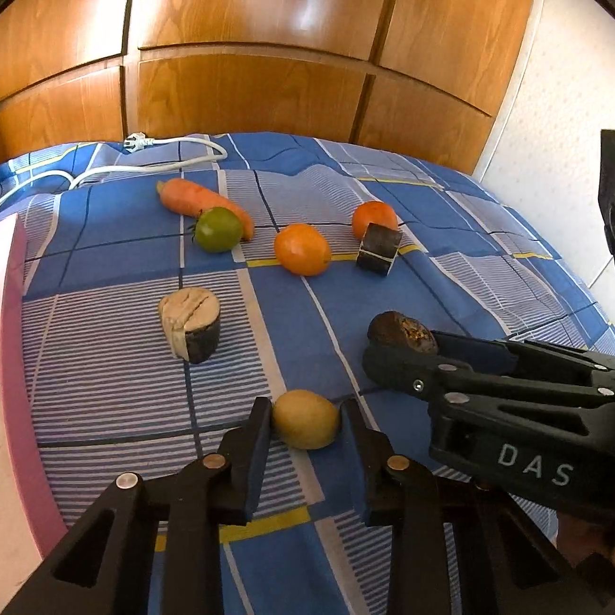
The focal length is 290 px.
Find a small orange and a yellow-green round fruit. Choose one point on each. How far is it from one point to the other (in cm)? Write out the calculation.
Small orange: at (302, 250), depth ≈ 17.8 cm
Yellow-green round fruit: at (305, 419), depth ≈ 11.0 cm
Difference across the image ≈ 8.4 cm
Depth difference = 17.8 - 11.0 = 6.8 cm
Distance = √(difference across the image² + depth difference²) = √(8.4² + 6.8²) = 10.8 cm
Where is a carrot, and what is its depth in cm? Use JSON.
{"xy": [184, 197], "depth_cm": 20.5}
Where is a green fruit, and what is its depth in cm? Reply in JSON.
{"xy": [218, 231], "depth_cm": 18.1}
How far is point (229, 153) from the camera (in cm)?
31.7
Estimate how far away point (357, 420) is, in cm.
10.4
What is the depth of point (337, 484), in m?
0.110
